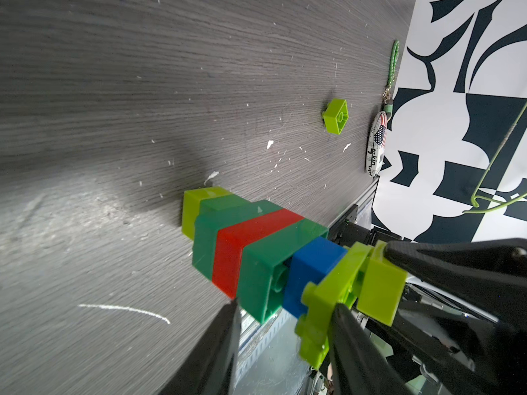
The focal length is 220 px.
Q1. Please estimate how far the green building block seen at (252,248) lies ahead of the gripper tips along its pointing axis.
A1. Approximately 25 mm.

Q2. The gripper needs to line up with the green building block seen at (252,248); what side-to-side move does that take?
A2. Around 14 mm left.

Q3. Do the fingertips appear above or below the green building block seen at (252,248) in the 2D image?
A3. The fingertips appear below the green building block seen at (252,248) in the 2D image.

